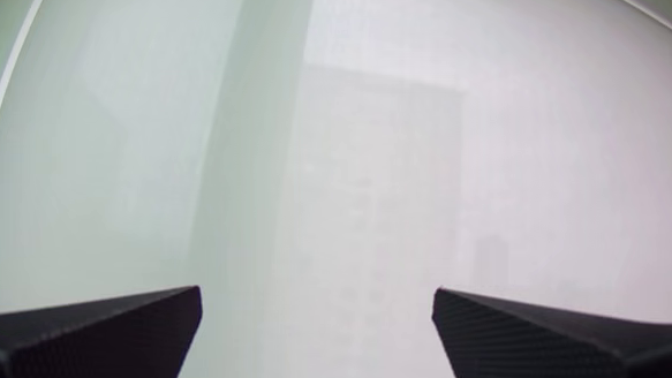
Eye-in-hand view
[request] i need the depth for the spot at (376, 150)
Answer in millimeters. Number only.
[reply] 626
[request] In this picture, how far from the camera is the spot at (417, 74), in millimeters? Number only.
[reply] 654
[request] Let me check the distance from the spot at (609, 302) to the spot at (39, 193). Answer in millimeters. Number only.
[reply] 1084
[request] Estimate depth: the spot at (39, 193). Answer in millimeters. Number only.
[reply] 562
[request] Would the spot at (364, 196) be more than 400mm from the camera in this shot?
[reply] Yes
